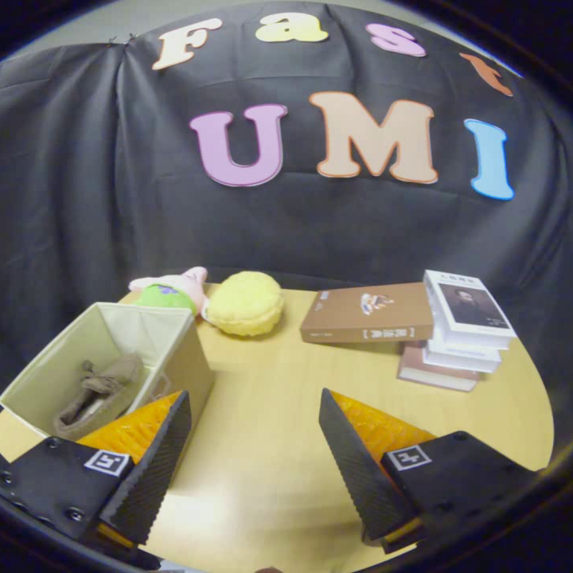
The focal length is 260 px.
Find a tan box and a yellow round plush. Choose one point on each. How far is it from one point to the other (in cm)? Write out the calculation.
Tan box: at (118, 329), depth ≈ 38.8 cm
Yellow round plush: at (246, 305), depth ≈ 48.4 cm
Gap in the image plane ≈ 21.4 cm
Depth gap = 48.4 - 38.8 = 9.6 cm
Total distance = √(gap in the image plane² + depth gap²) = √(21.4² + 9.6²) = 23.5 cm
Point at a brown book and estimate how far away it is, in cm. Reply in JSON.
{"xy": [380, 313], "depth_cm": 44.0}
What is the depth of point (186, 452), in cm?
30.0
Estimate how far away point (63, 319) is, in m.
0.76
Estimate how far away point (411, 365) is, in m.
0.37
